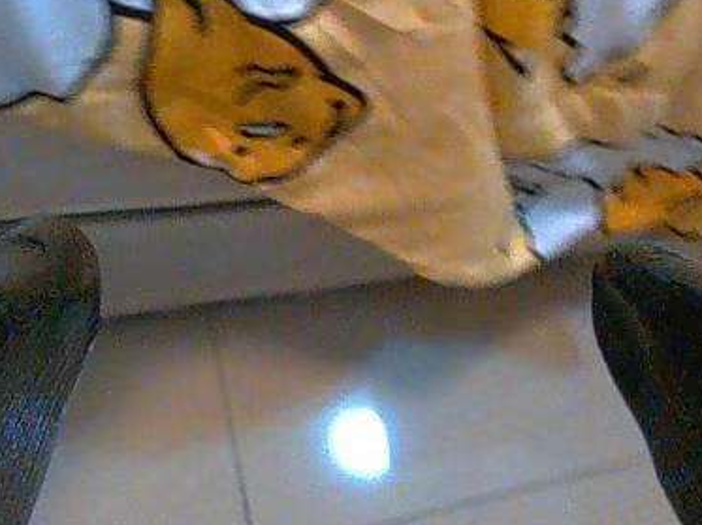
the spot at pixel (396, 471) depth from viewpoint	85 cm
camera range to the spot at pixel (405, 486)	84 cm
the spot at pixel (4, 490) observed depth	7 cm
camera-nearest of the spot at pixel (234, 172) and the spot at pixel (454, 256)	The spot at pixel (234, 172)
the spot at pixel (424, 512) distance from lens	84 cm
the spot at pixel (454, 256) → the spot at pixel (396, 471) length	37 cm
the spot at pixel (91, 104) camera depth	39 cm
